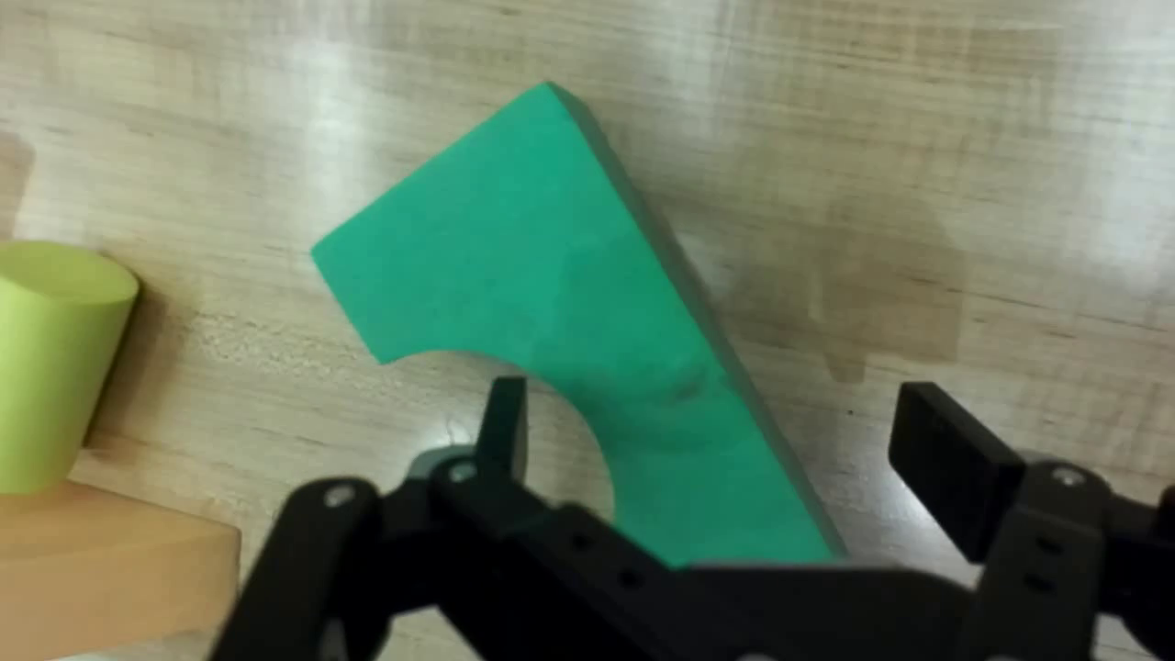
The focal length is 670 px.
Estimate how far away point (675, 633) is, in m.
0.072
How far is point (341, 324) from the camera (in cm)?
22.1
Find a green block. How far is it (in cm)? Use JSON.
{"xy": [508, 260], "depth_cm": 16.5}
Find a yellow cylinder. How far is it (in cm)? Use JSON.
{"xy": [67, 290], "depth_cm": 20.8}
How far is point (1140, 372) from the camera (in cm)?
17.3
